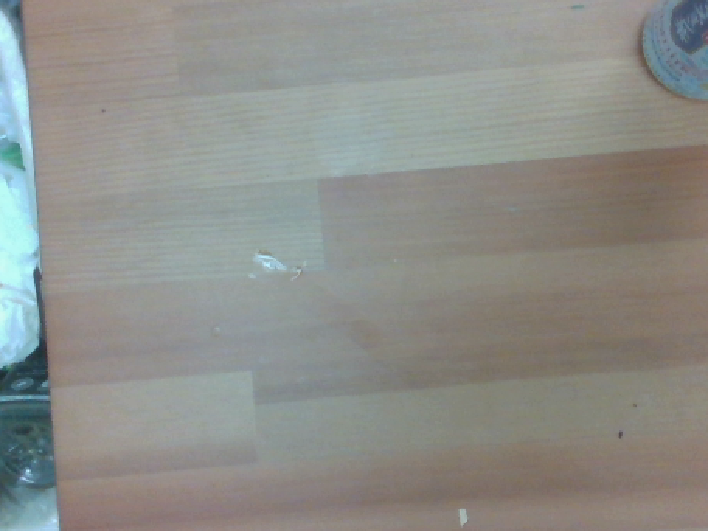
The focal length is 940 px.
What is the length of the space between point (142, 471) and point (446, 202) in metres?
0.18

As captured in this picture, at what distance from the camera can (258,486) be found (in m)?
0.42

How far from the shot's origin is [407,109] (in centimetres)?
41.9

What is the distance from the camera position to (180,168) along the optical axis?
422 mm

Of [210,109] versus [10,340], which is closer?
[210,109]

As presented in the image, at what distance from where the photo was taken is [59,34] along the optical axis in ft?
1.40

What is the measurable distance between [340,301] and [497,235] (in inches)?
2.99

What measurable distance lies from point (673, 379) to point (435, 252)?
11.8 centimetres

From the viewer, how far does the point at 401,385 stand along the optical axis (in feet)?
1.36

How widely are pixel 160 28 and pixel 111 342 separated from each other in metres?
0.14

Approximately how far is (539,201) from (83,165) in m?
0.20

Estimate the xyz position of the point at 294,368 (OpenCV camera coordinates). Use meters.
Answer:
(-0.026, 0.046, 0.418)

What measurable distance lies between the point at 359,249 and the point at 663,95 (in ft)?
0.50

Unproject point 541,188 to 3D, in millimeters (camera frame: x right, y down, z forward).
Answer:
(83, -34, 416)

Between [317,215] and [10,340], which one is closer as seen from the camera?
[317,215]

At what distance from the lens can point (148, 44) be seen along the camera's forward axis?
16.69 inches

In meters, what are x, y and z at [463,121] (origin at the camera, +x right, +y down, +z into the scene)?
(0.049, -0.064, 0.418)

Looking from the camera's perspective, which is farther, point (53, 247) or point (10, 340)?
point (10, 340)

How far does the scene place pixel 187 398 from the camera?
1.376ft

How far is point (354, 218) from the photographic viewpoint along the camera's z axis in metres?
0.42

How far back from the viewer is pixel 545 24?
41.6 cm
